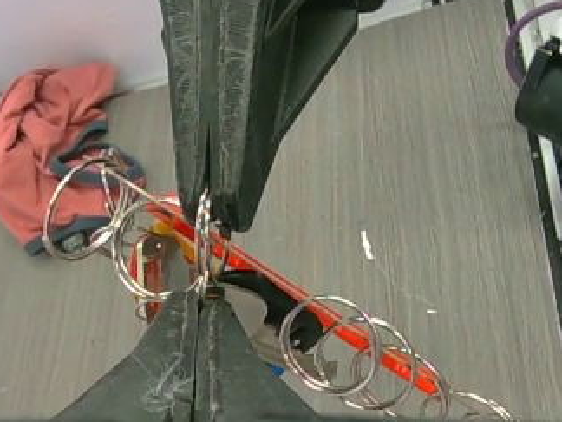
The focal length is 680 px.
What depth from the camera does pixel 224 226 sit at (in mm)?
141

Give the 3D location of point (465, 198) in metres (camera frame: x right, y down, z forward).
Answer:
(0.165, -0.010, 0.635)

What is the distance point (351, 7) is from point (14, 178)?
690 mm

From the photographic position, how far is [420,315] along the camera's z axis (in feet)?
1.95

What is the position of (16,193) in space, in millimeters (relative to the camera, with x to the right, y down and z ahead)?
(-315, -21, 781)

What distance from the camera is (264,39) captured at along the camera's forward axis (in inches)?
5.42

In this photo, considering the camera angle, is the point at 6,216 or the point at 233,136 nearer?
the point at 233,136

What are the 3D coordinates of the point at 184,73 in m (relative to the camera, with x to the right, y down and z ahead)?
(-0.019, -0.027, 0.133)

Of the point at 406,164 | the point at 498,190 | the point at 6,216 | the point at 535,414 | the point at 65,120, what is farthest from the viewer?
the point at 65,120

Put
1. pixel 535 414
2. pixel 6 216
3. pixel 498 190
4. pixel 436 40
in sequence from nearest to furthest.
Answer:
pixel 535 414
pixel 498 190
pixel 436 40
pixel 6 216

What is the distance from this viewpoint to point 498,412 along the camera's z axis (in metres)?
0.53

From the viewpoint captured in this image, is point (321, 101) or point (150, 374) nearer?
point (150, 374)

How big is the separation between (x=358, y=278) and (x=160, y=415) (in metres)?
0.56

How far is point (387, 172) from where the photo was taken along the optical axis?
68.1 cm

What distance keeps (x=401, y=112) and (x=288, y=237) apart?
6.79 inches

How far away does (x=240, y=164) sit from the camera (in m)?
0.13

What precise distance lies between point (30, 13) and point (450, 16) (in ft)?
1.69

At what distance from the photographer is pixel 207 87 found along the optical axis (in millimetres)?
133

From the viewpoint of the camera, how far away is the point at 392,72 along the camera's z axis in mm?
741

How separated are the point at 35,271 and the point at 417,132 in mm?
471

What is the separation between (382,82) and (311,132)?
0.09 m

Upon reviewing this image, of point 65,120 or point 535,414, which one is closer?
point 535,414

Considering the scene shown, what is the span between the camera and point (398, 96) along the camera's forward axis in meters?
0.72
